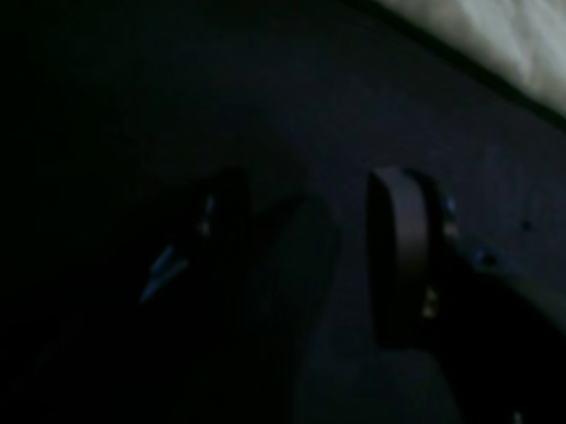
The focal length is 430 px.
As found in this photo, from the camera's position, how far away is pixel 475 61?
0.495 ft

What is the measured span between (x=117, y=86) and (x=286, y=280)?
0.066m

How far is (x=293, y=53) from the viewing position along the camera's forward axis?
0.125 metres

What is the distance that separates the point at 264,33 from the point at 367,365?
0.343 feet

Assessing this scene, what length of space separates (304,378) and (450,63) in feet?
0.383

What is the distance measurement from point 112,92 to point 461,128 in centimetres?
11.3

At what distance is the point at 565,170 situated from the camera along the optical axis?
0.167m

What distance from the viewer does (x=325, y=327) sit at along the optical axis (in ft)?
0.416

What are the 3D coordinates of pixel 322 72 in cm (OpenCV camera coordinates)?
(1.2, -4.2, 12.8)

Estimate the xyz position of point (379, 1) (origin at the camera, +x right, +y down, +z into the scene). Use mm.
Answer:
(31, -68, 135)

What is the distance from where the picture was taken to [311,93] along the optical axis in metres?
0.127

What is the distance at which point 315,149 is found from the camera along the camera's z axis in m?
0.127

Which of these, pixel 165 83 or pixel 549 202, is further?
pixel 549 202

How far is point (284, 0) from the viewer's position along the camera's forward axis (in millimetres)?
125

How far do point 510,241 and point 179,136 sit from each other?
0.125 metres

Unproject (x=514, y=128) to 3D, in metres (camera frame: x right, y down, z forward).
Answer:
(0.089, -0.032, 0.157)

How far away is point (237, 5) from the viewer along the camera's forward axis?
120 millimetres

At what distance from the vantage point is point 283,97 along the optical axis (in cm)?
12.4

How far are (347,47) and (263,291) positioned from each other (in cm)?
7.9
